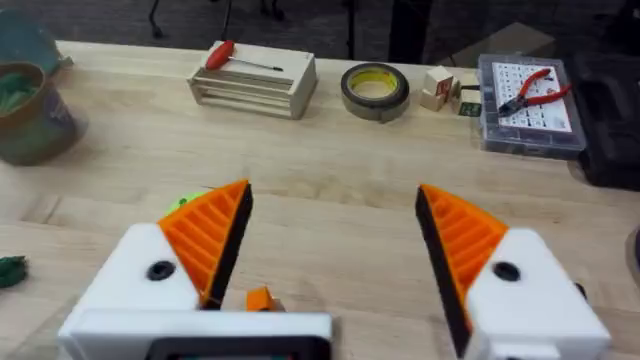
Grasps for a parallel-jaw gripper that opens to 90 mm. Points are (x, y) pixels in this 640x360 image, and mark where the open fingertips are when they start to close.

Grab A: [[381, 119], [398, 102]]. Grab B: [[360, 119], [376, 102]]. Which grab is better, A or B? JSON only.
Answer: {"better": "B", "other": "finger_hits_object"}

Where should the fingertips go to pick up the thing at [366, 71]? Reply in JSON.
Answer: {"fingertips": [[371, 88], [415, 83]]}

